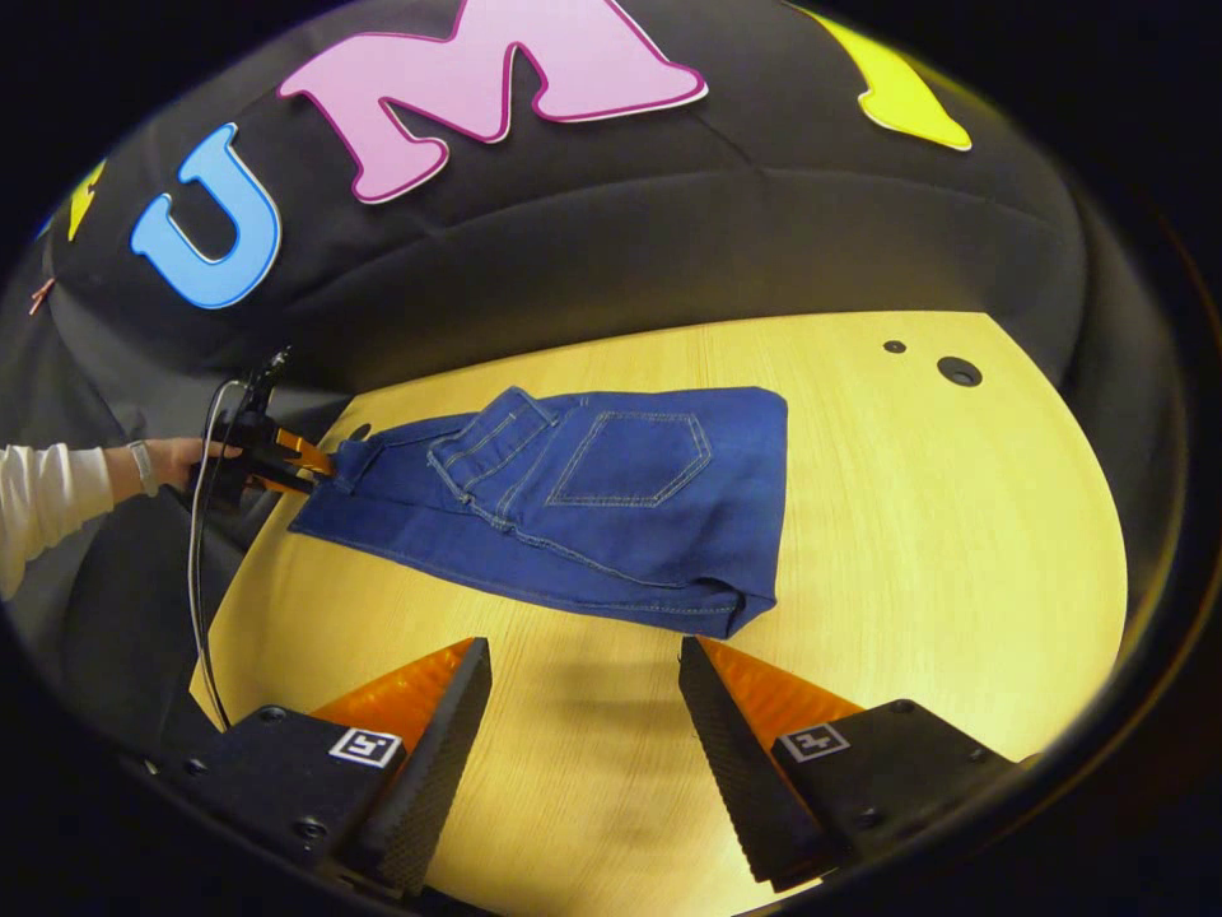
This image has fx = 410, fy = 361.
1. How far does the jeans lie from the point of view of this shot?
~32.4 centimetres
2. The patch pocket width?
~11.7 centimetres
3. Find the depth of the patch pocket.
~33.1 centimetres
